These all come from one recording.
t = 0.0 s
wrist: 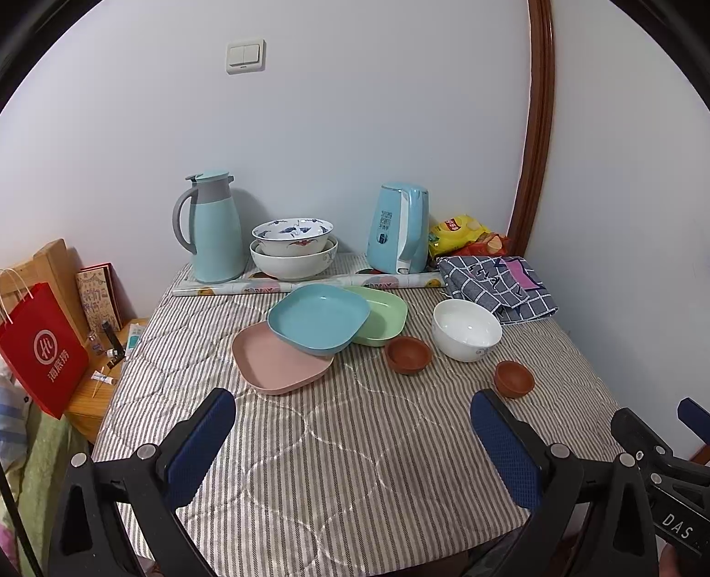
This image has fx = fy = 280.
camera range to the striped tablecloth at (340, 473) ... 10.5 inches
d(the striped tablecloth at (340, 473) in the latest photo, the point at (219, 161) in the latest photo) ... 26.8 inches
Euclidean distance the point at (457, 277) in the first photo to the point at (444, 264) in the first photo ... 1.8 inches
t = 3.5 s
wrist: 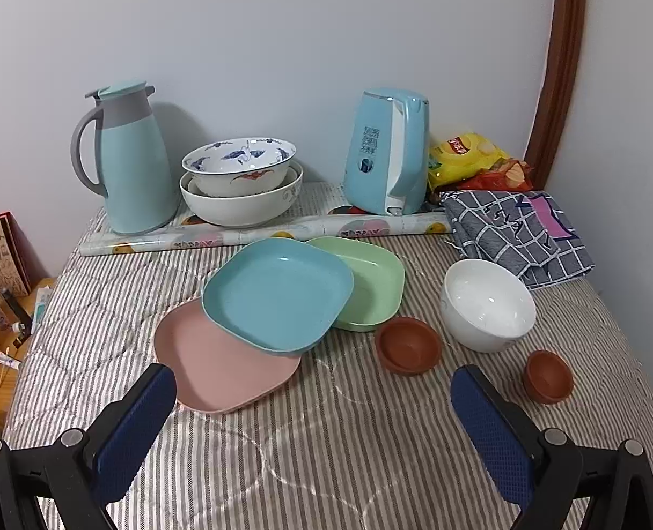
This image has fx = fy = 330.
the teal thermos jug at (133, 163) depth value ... 16.3 inches
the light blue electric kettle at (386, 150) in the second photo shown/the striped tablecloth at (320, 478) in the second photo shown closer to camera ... The striped tablecloth
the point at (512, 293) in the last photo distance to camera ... 14.4 inches
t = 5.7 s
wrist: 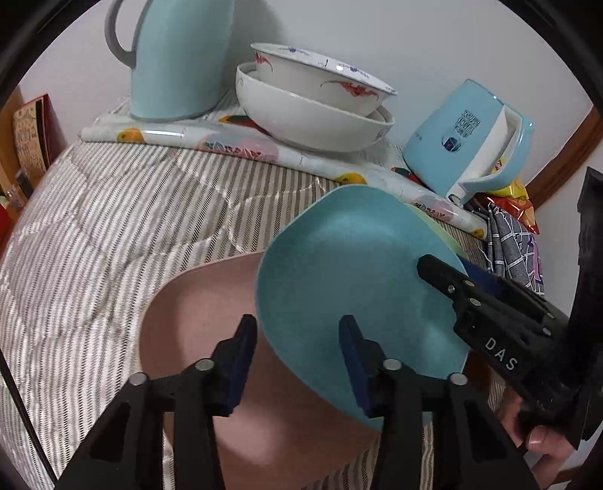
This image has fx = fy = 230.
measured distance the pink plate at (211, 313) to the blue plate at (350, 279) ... 3.6 inches
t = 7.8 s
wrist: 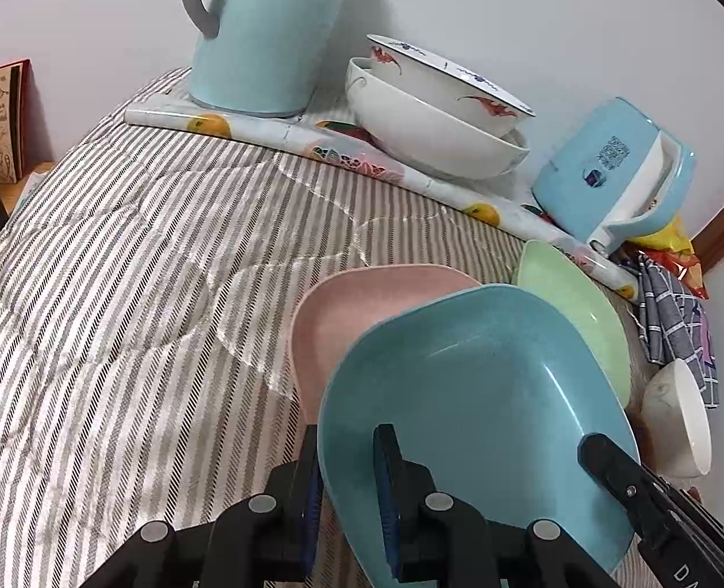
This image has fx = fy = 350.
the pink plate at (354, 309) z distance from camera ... 7.1 inches
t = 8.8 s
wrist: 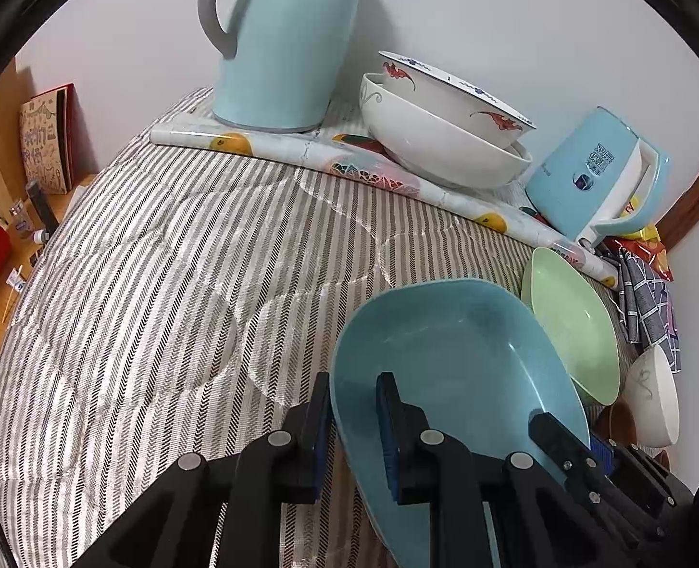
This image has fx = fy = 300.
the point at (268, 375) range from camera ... 5.4 inches
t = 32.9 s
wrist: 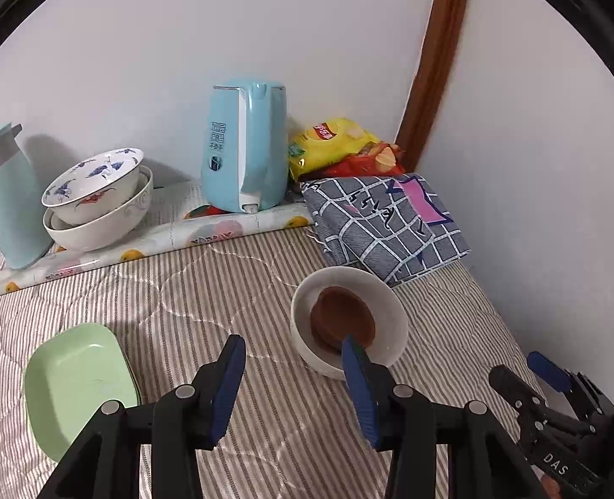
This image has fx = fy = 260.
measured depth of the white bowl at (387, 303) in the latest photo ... 10.8 inches
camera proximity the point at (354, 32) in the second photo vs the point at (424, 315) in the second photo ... The point at (424, 315) in the second photo
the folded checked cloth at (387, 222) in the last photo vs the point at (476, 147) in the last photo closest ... The folded checked cloth at (387, 222) in the last photo
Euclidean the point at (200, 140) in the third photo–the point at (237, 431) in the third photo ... 9.5 inches
